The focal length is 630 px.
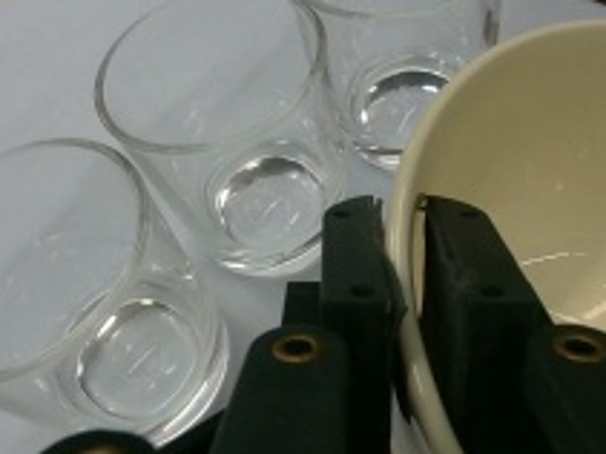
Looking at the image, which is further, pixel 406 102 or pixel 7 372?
pixel 406 102

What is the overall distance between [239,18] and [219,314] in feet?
0.348

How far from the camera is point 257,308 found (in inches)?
9.39

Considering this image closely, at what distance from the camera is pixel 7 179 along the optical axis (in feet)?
0.623

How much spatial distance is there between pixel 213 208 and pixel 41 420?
7.8cm

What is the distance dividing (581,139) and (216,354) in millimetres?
141

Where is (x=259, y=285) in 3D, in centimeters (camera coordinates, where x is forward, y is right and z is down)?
(24.4, -1.6, 2.3)

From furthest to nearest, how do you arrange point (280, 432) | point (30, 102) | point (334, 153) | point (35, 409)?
point (30, 102) → point (334, 153) → point (35, 409) → point (280, 432)

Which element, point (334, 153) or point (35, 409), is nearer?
point (35, 409)

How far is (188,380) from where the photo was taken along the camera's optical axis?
20.2 cm

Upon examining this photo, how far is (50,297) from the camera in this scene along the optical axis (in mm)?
216

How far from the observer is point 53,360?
0.150m

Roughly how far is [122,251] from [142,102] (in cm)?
5.2

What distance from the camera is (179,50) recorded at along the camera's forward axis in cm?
21.9

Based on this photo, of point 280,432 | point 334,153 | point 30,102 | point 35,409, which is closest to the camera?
point 280,432

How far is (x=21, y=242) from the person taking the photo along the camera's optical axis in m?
0.202

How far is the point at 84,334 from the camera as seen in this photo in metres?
0.150

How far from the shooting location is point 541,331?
0.070 metres

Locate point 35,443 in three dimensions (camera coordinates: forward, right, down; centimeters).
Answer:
(22.9, -9.4, 7.6)

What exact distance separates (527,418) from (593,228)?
9.8 centimetres

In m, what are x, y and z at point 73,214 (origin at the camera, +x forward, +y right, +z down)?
(0.206, -0.073, -0.004)

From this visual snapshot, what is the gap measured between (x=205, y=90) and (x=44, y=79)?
156 millimetres

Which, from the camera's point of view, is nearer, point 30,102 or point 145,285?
point 145,285
